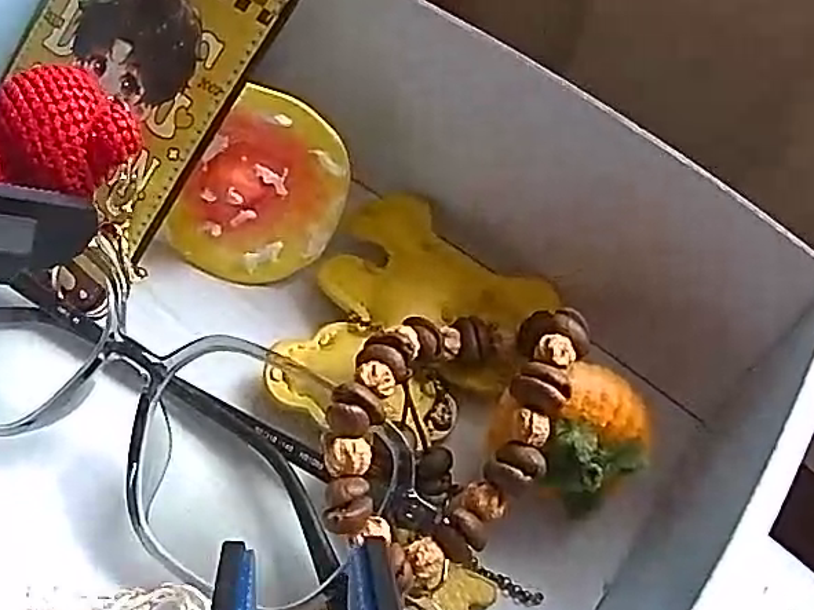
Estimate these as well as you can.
Q: Were the round orange charm at (263, 178) and the orange knitted charm at (594, 426) swapped, would the camera then see the orange knitted charm at (594, 426) to the left or right of the round orange charm at (263, 178)?
A: left
Q: To move the orange knitted charm at (594, 426) onto the spot of the round orange charm at (263, 178) by the shortest path, which way does it go in the image, left or right?
A: left
